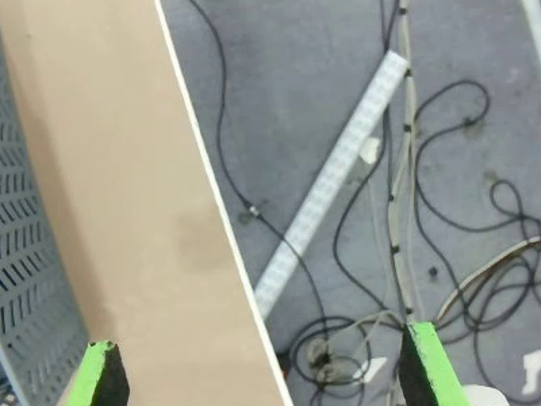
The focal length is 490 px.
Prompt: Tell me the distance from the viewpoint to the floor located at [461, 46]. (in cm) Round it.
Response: 121 centimetres.

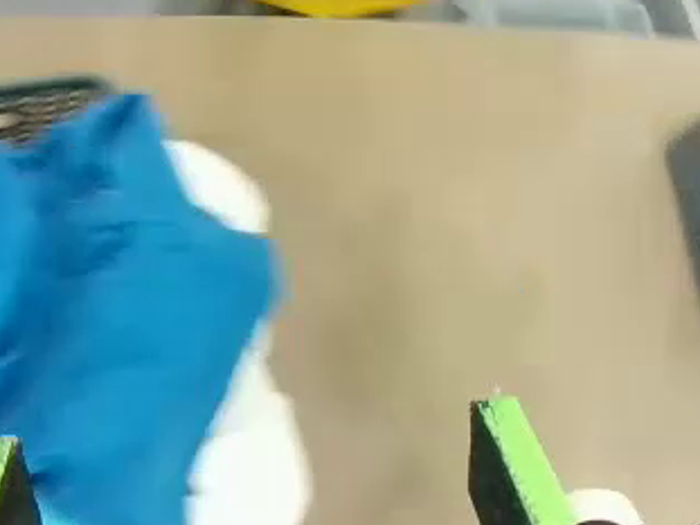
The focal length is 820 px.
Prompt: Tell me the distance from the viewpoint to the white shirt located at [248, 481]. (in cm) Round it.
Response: 46 centimetres.

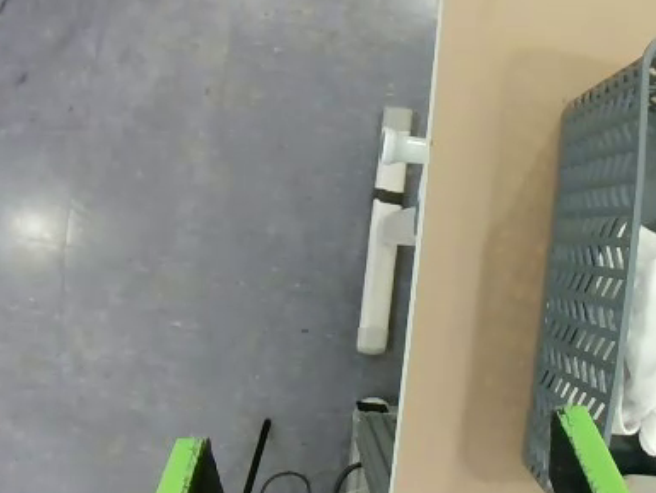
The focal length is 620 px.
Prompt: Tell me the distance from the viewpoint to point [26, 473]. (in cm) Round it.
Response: 128 centimetres.

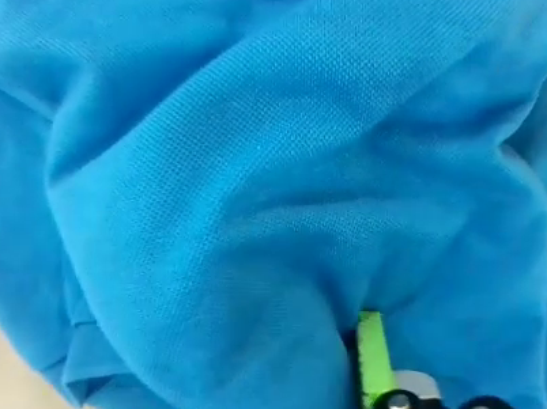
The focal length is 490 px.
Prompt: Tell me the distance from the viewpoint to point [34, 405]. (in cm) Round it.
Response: 20 centimetres.

